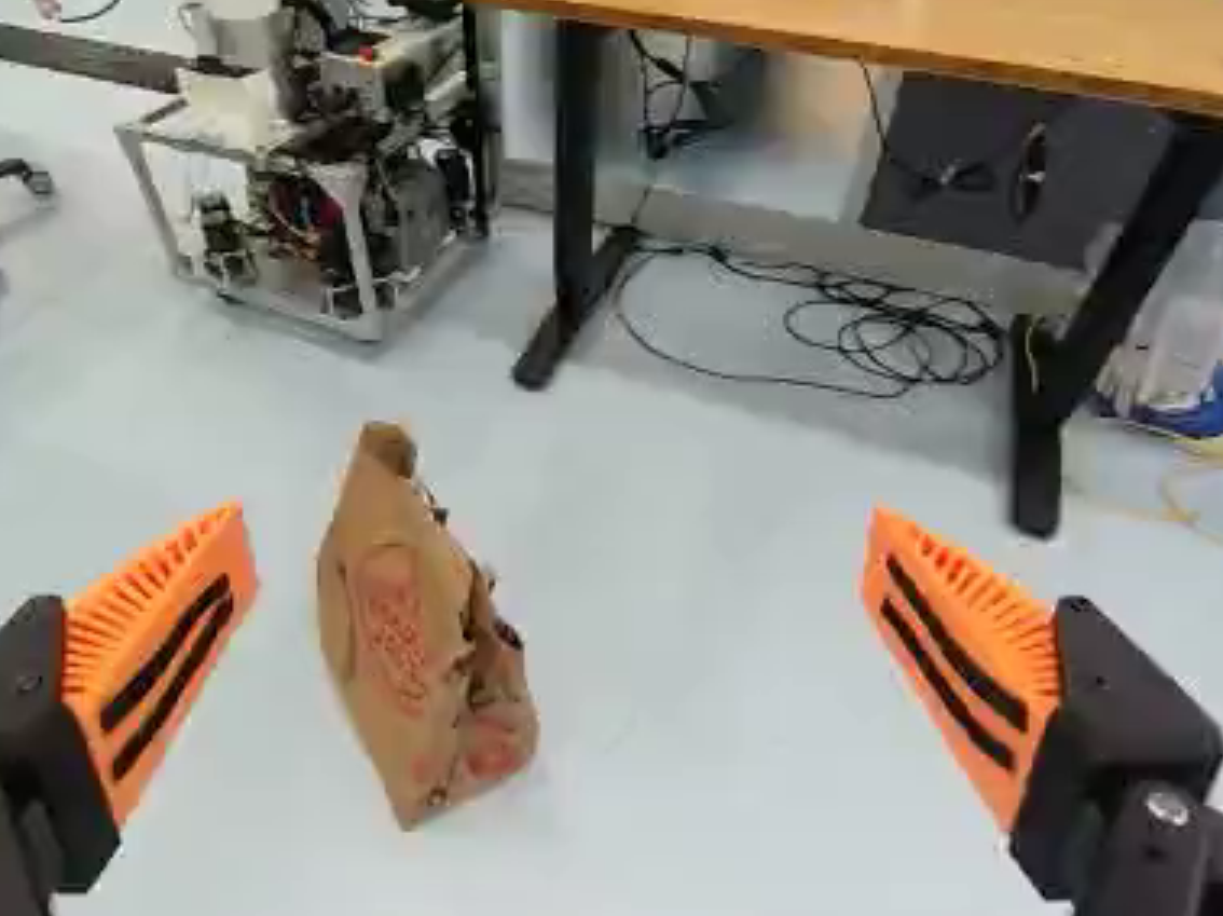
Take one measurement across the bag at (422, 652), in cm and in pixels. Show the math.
Physical span ≈ 39.1 cm
Endpoints: (343, 483), (485, 788)
Span in pixels = √((485 - 343)² + (788 - 483)²) = 336 px
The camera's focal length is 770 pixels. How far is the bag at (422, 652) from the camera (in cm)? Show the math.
Distance from the camera = focal length · physical span / span in pixels = 770 · 39.1 / 336 = 89.6 cm
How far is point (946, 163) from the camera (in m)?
1.50
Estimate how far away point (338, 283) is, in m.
1.45
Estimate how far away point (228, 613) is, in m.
0.17
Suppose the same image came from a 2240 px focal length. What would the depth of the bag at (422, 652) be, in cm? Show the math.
Distance from the camera = focal length · physical span / span in pixels = 2240 · 39.1 / 336 = 260.7 cm
